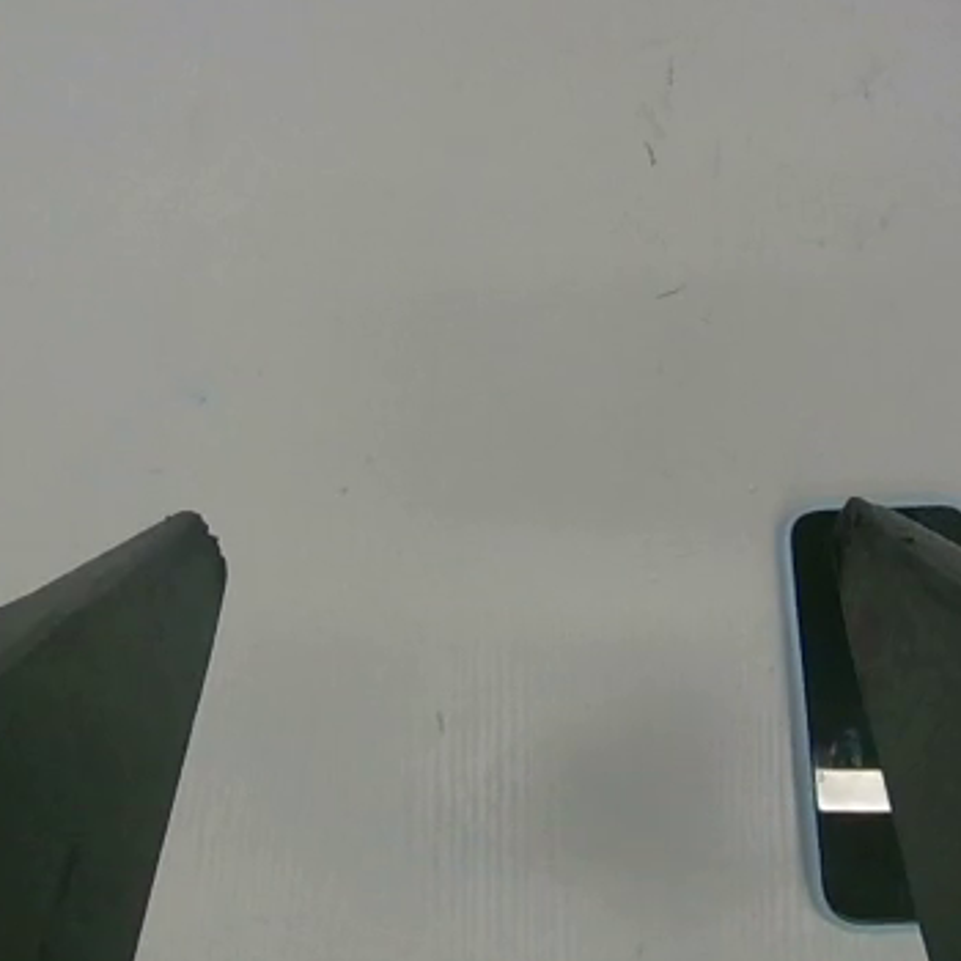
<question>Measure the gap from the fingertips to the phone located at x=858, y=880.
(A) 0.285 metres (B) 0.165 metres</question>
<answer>(A)</answer>
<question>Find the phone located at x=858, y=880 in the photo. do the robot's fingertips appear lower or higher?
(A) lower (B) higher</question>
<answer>(B)</answer>
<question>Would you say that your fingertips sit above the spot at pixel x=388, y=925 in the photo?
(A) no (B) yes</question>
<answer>(B)</answer>
